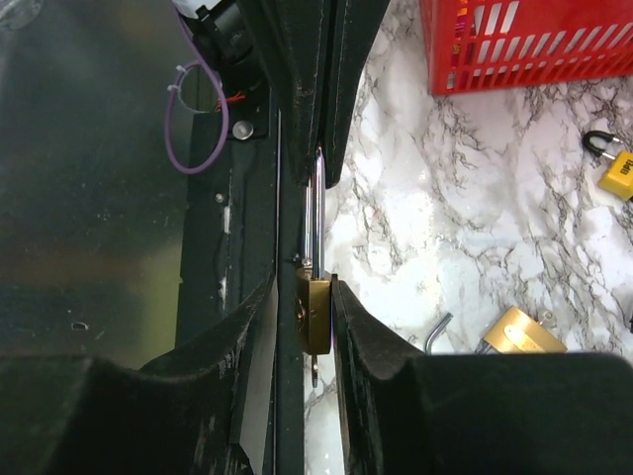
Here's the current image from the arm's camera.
Prompt: Can you see the yellow-and-black padlock? Answer yes or no.
Response: Yes.

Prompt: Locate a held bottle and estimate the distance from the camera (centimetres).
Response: I can't find the held bottle in this picture.

Prompt: Find a brass padlock. Give the pixel, then the depth in centimetres.
Response: (316,315), 13.2 cm

